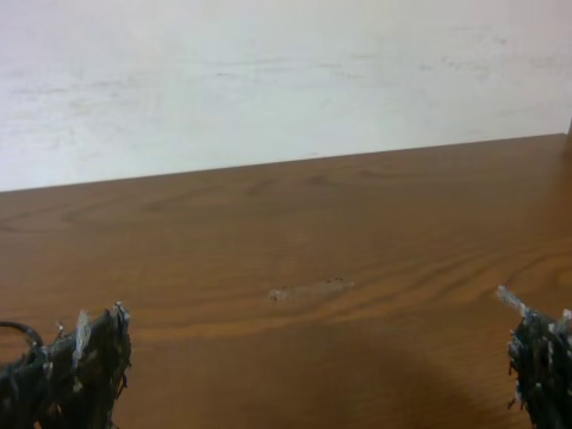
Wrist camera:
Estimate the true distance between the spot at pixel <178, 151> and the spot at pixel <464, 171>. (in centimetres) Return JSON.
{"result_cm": 43.1}

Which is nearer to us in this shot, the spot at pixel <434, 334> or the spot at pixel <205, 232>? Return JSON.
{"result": "spot at pixel <434, 334>"}

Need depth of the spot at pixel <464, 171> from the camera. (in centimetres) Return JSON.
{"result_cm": 54.7}

